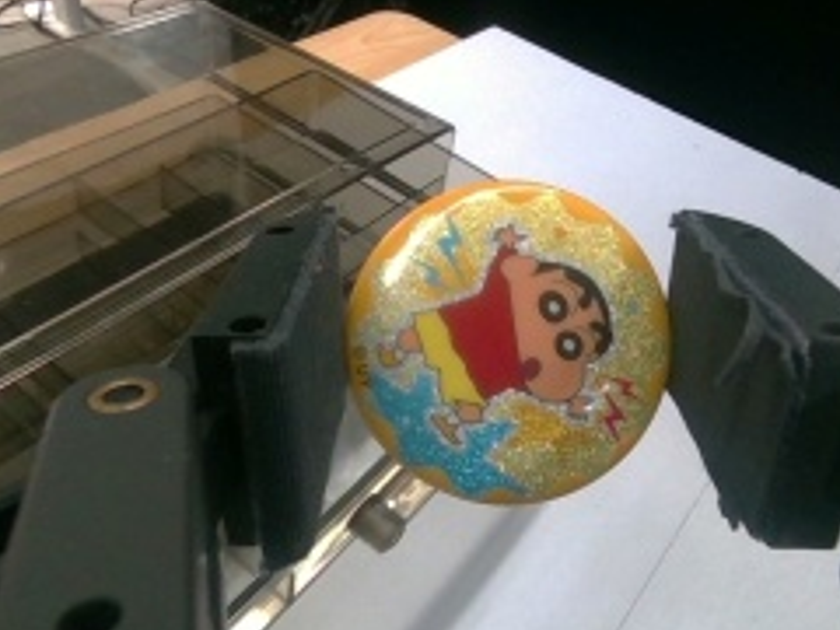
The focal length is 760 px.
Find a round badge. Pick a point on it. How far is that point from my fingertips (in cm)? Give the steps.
Where the fingertips would meet: pixel (488, 310), depth ≈ 10.8 cm
Round badge: pixel (509, 330), depth ≈ 9.3 cm
Forward = object depth - fingertip depth = 9.3 - 10.8 = -1.5 cm
Right of the fingertips ≈ 0.2 cm
Down from the fingertips ≈ 0.3 cm
Straight-line distance = sqrt(forward^2 + right^2 + down^2) = sqrt((-1.5)^2 + 0.2^2 + 0.3^2) = 1.5 cm
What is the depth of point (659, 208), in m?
0.441
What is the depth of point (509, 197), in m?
0.094
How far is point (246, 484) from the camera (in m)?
0.083
